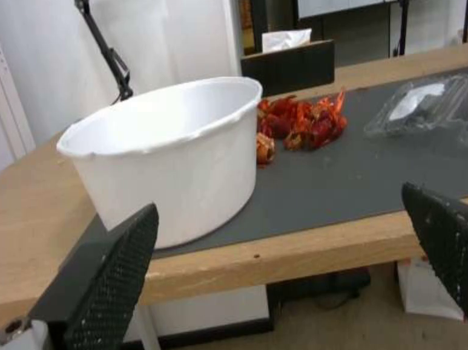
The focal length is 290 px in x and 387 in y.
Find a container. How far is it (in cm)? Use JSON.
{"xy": [174, 148], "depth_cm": 23.8}
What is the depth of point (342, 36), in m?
2.883
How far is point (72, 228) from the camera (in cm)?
35.7
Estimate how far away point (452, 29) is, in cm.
284.7
